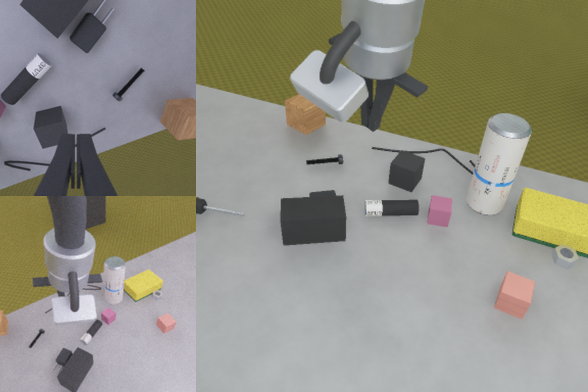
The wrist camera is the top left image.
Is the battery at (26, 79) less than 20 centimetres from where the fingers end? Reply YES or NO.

YES

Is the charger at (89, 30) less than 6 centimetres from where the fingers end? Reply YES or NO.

NO

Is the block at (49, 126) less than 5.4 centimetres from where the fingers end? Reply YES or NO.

NO

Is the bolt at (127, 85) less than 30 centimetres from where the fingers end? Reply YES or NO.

YES

